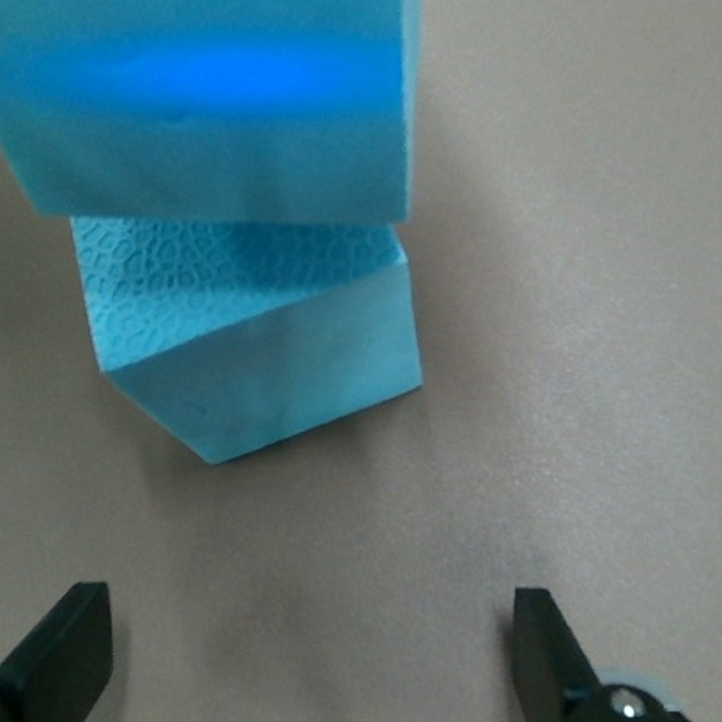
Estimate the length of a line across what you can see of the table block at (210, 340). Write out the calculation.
Physical size ≈ 6.9 cm
Opposite edges: (92, 340), (416, 340)
Size in pixels = 416 - 92 = 324 px
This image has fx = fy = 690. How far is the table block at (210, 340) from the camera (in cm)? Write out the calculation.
Distance = focal length * physical size / size in pixels = 690 * 6.9 / 324 = 14.7 cm
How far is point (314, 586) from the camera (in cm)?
16.6
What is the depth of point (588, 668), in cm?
11.5
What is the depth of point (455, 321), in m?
0.191
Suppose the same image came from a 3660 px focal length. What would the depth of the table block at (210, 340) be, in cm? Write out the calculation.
Distance = focal length * physical size / size in pixels = 3660 * 6.9 / 324 = 77.9 cm
